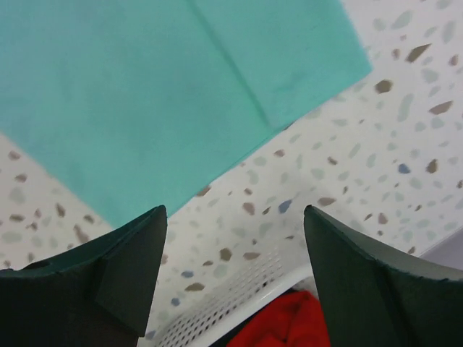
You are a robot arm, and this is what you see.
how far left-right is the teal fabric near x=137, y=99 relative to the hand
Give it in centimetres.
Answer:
left: 9.7 centimetres
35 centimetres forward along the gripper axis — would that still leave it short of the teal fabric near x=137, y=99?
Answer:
no
